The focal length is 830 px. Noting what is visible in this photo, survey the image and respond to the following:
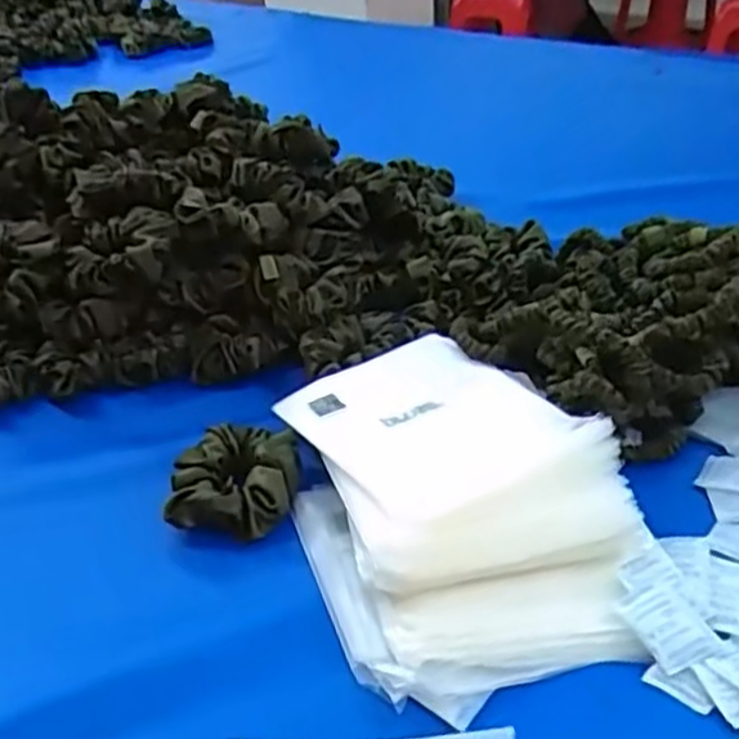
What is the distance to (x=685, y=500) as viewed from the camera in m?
0.523

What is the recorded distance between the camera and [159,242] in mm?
635

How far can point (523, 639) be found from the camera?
41.8 cm

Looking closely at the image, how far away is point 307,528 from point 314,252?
278mm

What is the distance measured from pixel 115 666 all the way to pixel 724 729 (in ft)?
1.004

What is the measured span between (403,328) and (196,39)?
4.231ft

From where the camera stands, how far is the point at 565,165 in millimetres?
1468

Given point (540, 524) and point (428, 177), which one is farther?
point (428, 177)

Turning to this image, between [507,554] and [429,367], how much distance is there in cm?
18.6

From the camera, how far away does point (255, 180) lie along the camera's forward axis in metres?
0.709

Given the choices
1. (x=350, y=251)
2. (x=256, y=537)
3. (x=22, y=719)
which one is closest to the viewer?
(x=22, y=719)

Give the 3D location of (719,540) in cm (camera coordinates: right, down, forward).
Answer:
(20.1, 9.8, 47.9)

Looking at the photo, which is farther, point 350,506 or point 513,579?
point 350,506

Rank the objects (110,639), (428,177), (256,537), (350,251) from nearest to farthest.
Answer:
(110,639) < (256,537) < (350,251) < (428,177)

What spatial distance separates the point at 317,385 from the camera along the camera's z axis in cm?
58.7

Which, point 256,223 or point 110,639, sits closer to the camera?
point 110,639

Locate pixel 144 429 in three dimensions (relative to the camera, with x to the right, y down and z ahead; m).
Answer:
(-0.166, 0.044, 0.608)

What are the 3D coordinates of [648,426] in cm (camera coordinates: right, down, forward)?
(19.3, 4.0, 57.8)

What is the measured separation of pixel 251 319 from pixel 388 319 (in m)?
0.110

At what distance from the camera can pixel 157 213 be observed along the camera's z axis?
0.661 metres

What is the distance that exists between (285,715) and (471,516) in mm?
139

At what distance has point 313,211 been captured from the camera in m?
0.721

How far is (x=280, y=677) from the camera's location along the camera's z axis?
420mm
